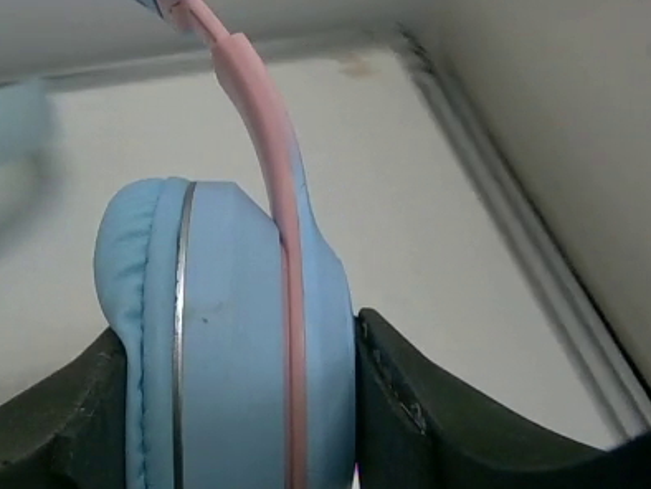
[INFO] the spot at pixel (484, 33) distance from viewpoint: 64.1 cm
[INFO] the spot at pixel (76, 314) to the spot at pixel (294, 466) dist: 34.4 cm
[INFO] the spot at pixel (76, 314) camera range: 42.2 cm
[INFO] the spot at pixel (294, 466) depth: 11.8 cm
